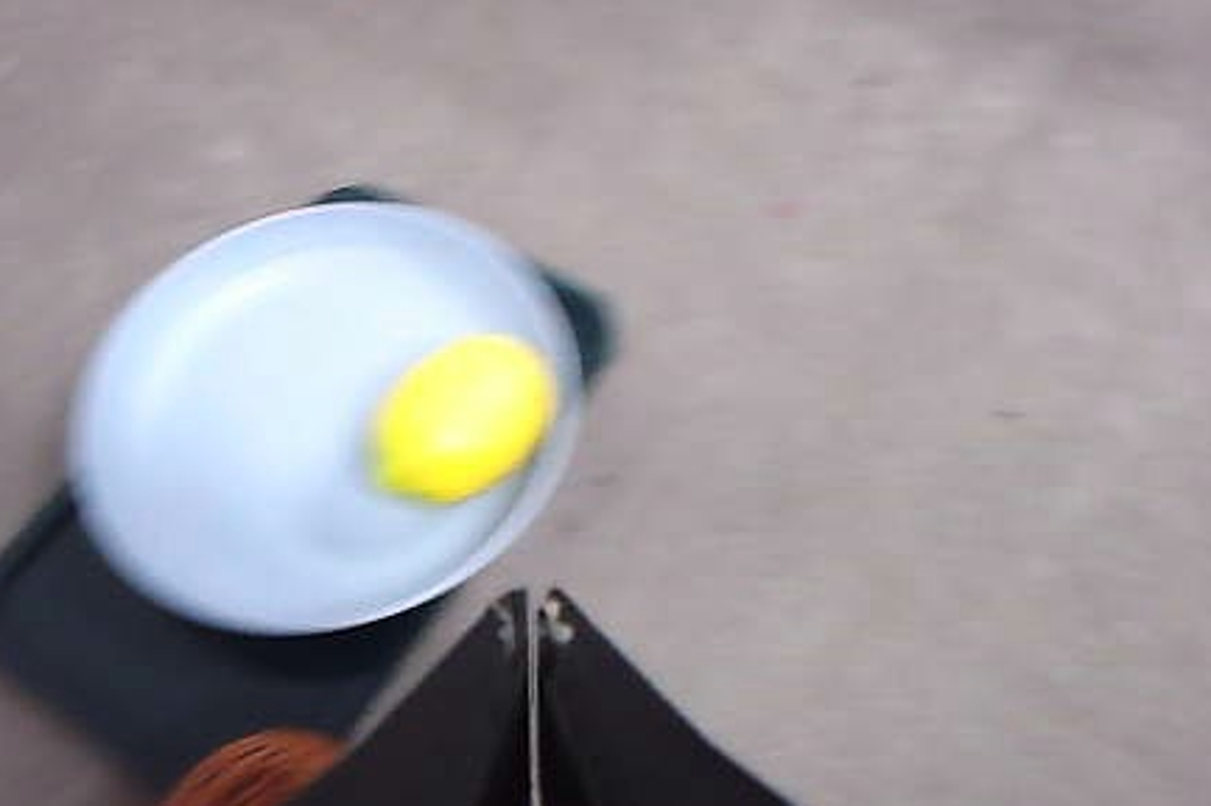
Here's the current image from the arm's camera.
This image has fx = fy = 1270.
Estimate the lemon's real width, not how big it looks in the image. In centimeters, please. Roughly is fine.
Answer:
roughly 6 cm
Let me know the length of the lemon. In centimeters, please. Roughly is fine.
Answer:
roughly 8 cm
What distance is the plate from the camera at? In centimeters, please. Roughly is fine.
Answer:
roughly 55 cm
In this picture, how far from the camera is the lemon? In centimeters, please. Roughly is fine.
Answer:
roughly 48 cm
